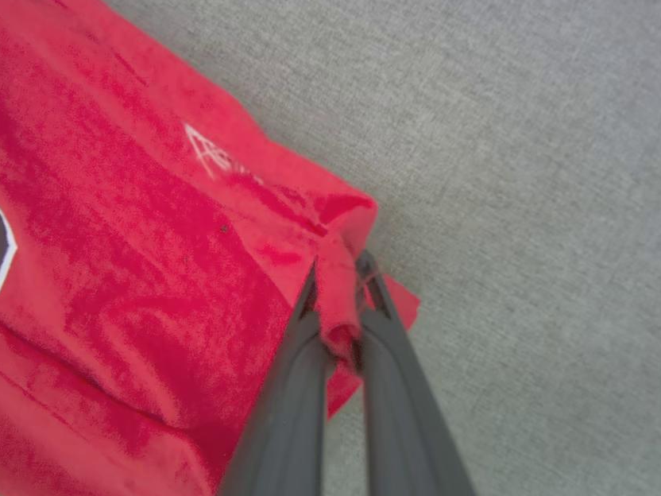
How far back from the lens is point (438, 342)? 15.2 cm.
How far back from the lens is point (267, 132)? 15.1 cm.
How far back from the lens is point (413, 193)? 15.2 cm.
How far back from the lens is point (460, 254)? 15.2 cm.
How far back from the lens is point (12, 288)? 14.8 cm.
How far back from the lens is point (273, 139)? 15.1 cm.
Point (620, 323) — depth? 15.2 cm.
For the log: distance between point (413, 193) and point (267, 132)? 6.2 cm.
